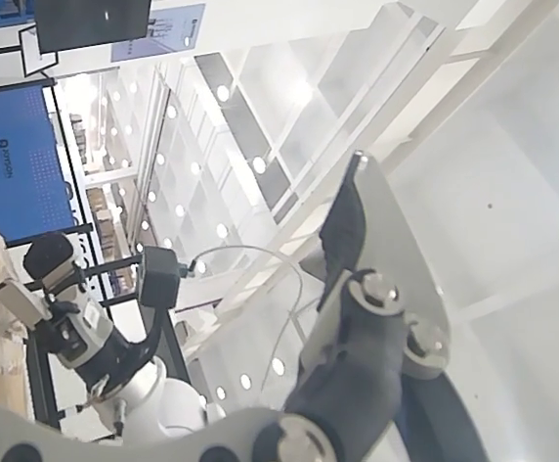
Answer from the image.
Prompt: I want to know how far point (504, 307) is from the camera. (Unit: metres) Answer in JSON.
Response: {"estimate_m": 5.38}

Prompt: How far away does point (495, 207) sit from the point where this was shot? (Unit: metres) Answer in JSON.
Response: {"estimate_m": 5.40}

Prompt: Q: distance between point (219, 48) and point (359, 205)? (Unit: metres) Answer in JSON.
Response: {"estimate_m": 4.58}

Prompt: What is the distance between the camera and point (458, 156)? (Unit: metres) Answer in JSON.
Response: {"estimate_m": 5.58}

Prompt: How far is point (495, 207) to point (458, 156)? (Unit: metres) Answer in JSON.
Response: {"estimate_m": 0.61}

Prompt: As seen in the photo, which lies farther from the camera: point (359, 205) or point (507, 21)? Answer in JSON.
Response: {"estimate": "point (507, 21)"}

